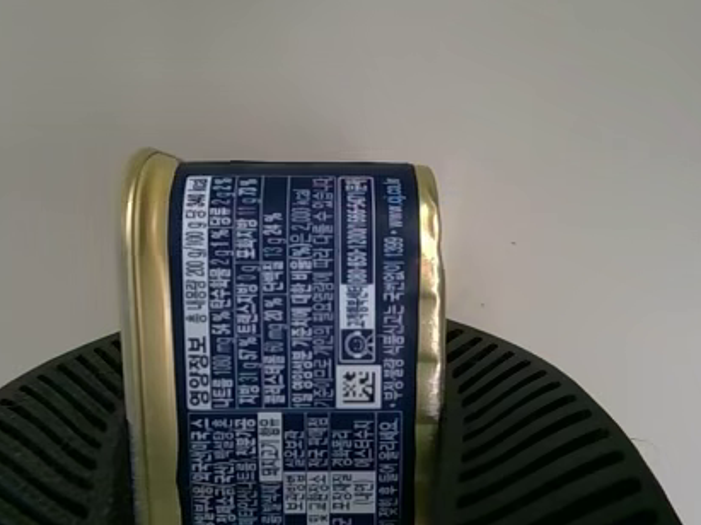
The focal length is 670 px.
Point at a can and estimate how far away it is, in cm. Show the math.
Position in the image: (295, 440)
Edges: (130, 421), (438, 415)
Span in the image = sqrt((438 - 130)**2 + (421 - 415)**2) = 308 px
True span ~ 4.6 cm
Distance = focal length * true span / span in the image = 670 * 4.6 / 308 = 10.0 cm
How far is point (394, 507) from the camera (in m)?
0.103
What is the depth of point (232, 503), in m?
0.102
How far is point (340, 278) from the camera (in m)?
0.098
